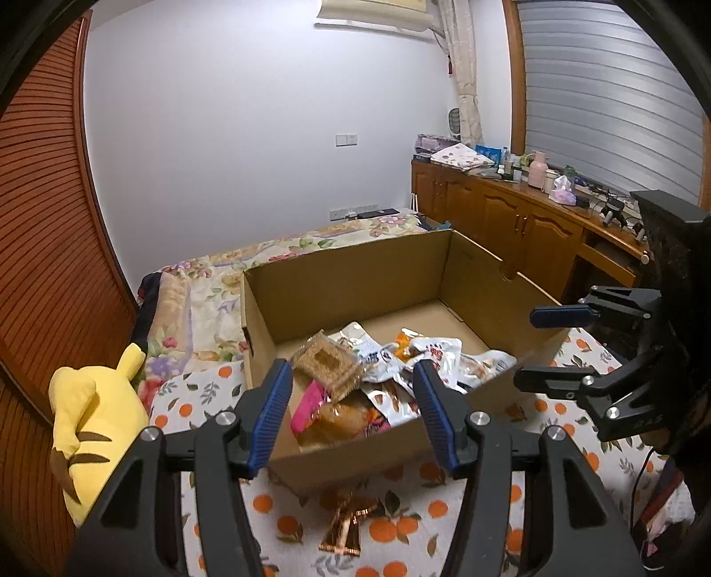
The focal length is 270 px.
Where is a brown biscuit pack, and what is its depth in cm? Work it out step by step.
Location: (327, 362)
Edge pixels: (316, 381), (346, 347)
Span in pixels = sqrt((346 - 316)**2 + (381 - 347)**2) = 45 px
True span ~ 5.0 cm
Depth = focal length * true span / span in pixels = 270 * 5.0 / 45 = 30.0 cm
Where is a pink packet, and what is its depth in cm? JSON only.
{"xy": [307, 404], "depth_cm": 25.4}
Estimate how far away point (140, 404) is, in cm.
41.7
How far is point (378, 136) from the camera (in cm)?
185.6
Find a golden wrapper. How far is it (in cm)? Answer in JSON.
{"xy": [349, 519], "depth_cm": 16.8}
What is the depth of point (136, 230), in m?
1.48
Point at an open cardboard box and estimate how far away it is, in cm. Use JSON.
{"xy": [356, 284], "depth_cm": 36.9}
